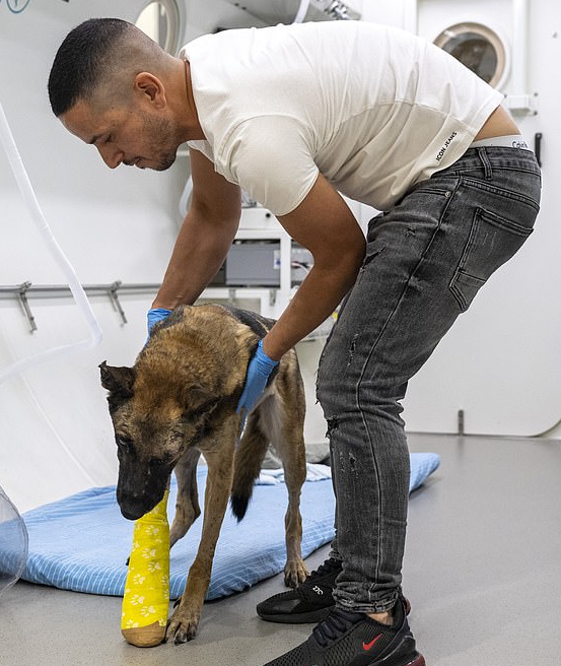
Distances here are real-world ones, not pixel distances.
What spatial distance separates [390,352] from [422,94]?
0.54 meters

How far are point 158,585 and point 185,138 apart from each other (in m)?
1.06

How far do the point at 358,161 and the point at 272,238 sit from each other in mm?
2697

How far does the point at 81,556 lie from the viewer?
8.90 ft

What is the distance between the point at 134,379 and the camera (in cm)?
215

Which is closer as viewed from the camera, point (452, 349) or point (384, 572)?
point (384, 572)

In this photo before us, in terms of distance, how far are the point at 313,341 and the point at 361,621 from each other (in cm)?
319

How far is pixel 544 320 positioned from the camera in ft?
17.6

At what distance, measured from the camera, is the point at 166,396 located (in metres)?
2.13

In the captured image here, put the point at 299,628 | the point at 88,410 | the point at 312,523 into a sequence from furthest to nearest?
1. the point at 88,410
2. the point at 312,523
3. the point at 299,628

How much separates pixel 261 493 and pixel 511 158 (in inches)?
79.3

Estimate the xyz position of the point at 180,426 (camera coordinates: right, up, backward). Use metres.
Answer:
(-0.23, -0.21, -2.13)

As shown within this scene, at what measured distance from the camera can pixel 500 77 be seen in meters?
5.31

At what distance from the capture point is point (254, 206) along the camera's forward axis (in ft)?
15.4

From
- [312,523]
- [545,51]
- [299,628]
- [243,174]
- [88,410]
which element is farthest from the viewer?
[545,51]

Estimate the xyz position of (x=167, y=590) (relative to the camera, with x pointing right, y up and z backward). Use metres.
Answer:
(-0.28, -0.63, -2.28)

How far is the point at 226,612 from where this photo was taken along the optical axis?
2.44 metres

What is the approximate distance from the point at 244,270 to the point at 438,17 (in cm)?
203

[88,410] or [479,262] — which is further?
[88,410]

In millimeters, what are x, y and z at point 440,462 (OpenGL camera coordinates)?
(784, -633, -4575)

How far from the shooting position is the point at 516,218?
2001 millimetres

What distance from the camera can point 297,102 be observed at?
180 cm
